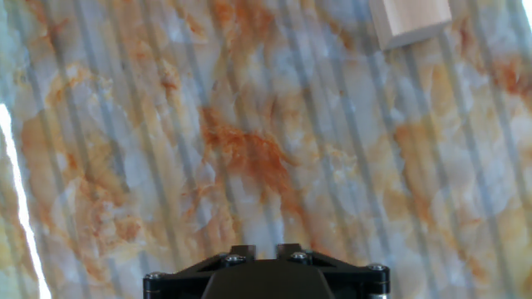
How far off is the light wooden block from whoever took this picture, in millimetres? 368 millimetres.
